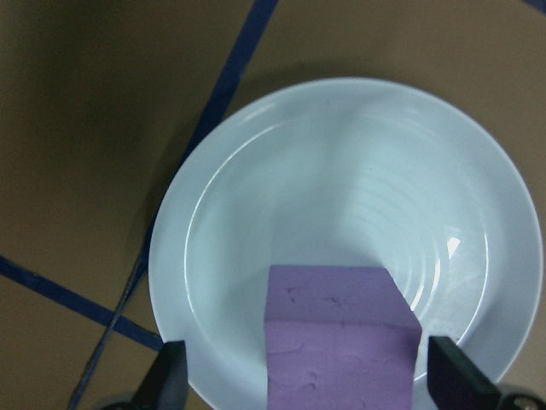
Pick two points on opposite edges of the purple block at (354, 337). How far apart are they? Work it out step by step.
Real size: about 6.0 cm
Endpoints: (265, 337), (420, 337)
Size in the image = 420 - 265 = 155 px
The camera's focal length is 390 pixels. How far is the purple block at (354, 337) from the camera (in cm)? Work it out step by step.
Distance from the camera = focal length * real size / size in the image = 390 * 6.0 / 155 = 15.1 cm
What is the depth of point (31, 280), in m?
0.218
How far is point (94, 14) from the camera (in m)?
0.191
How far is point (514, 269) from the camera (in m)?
0.200
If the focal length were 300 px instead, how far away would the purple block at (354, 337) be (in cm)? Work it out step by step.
Distance from the camera = focal length * real size / size in the image = 300 * 6.0 / 155 = 11.6 cm
